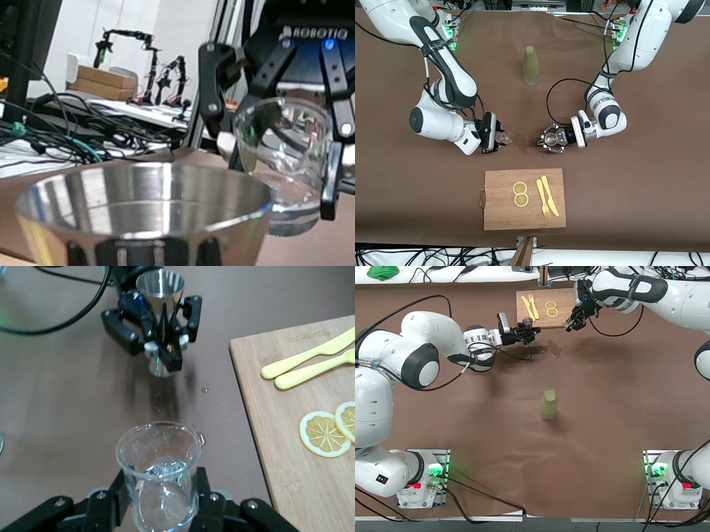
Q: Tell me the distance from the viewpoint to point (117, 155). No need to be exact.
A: 109 cm
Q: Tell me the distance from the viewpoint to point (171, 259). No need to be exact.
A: 8 cm
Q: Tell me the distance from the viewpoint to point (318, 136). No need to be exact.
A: 27 cm
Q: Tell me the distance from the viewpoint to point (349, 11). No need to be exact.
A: 30 cm
